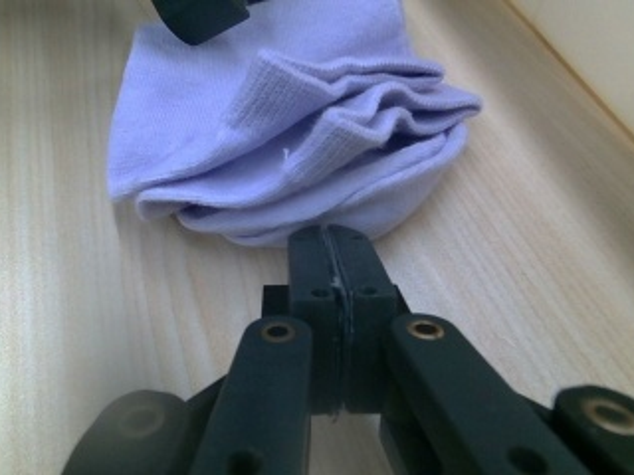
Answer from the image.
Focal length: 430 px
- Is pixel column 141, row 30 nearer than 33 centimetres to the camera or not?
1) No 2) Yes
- 2
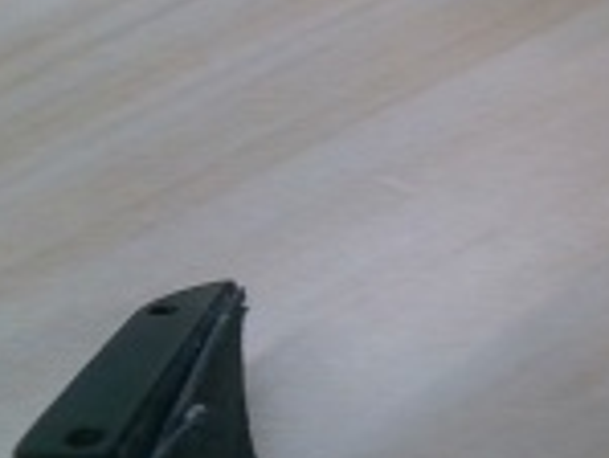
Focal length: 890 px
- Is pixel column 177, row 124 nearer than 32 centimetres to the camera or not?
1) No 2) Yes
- 2
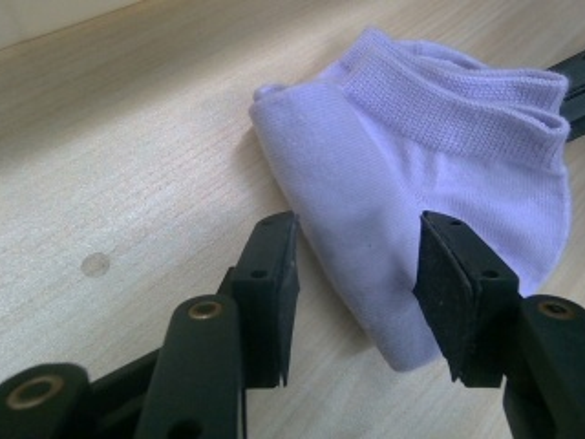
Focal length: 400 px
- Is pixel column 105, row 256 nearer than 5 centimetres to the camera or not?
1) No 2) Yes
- 1
